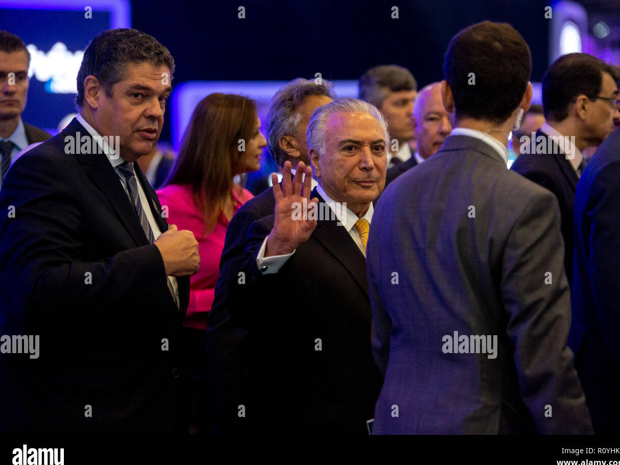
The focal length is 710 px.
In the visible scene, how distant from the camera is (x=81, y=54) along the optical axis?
18.2 feet

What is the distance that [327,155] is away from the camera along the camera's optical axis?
2.29m

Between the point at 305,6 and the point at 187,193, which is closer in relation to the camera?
the point at 187,193

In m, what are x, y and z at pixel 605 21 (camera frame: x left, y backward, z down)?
(-3.69, -8.89, -2.63)

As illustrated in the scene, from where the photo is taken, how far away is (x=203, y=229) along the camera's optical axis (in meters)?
3.05

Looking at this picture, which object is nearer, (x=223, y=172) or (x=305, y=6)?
(x=223, y=172)

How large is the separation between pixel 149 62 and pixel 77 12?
3915 millimetres

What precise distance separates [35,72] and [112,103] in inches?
153

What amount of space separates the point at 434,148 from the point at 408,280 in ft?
8.53

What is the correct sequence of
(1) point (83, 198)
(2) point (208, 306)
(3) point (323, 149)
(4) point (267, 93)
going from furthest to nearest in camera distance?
(4) point (267, 93) → (2) point (208, 306) → (3) point (323, 149) → (1) point (83, 198)

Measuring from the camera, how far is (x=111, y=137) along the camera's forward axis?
207cm

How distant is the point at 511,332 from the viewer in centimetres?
154

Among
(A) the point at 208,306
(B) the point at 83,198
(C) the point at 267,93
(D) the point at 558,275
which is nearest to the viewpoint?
(D) the point at 558,275

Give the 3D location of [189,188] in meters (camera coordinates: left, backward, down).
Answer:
(0.52, -3.11, -0.19)

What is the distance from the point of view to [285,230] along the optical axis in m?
1.92

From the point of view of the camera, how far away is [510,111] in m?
1.69

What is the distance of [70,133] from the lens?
6.65 feet

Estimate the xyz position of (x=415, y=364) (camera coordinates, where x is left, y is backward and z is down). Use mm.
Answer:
(-247, -1664, 307)

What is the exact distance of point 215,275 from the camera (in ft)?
9.89

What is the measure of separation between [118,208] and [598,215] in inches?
53.9

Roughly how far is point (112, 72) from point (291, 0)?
4.93m

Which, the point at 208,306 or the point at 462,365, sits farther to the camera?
the point at 208,306

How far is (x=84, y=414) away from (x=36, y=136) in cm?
208
